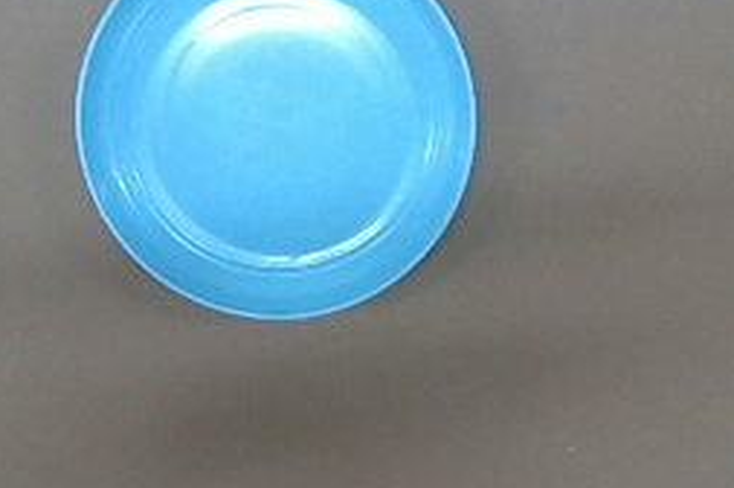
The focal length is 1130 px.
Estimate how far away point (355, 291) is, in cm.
57.9
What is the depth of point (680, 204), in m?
0.598
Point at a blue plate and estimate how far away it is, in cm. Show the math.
Pixel: (274, 94)
Edges: (76, 120), (474, 120)
Size in pixels = 474 - 76 = 398 px
Physical size: about 19.7 cm
Depth = focal length * physical size / size in pixels = 1130 * 19.7 / 398 = 55.9 cm
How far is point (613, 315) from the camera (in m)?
0.609
